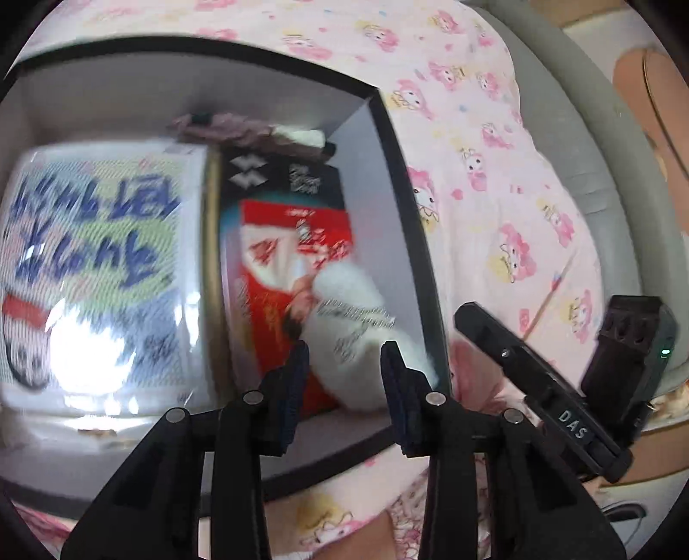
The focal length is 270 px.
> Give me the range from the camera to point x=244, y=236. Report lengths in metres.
It's roughly 0.150 m from the lens.
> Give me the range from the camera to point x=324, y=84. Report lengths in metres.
It's roughly 0.152 m from the lens.
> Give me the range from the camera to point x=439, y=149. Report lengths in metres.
It's roughly 0.325 m from the lens.
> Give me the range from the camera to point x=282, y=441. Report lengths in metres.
It's roughly 0.068 m from the lens.
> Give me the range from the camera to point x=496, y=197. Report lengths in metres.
It's roughly 0.334 m from the lens.
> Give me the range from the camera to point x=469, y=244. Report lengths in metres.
It's roughly 0.296 m from the lens.
